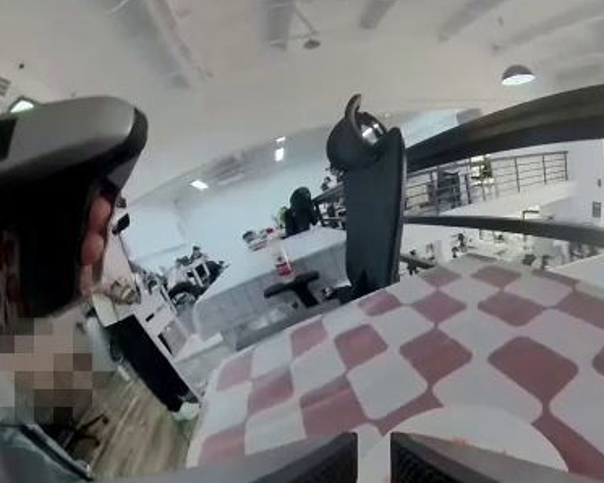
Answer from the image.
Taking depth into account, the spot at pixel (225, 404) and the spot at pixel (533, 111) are 66.5 cm apart.
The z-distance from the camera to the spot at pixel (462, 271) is 39.7 cm.
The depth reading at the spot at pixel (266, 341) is 43.8 cm.
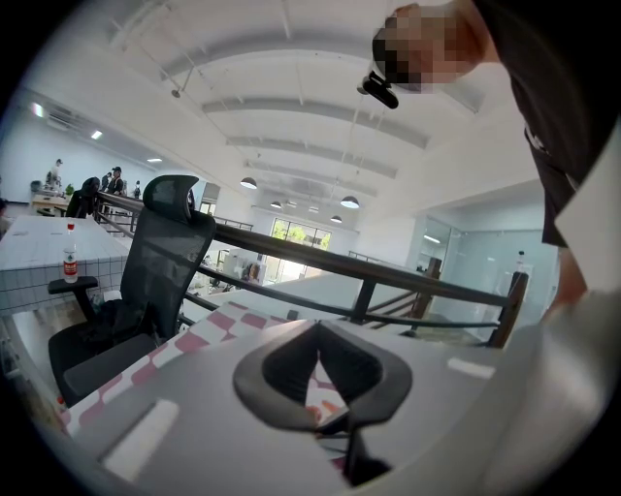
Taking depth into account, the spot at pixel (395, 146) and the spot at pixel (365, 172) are 137.9 cm apart.
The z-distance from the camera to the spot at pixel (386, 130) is 240.9 cm.
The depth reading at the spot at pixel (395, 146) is 283.2 cm.
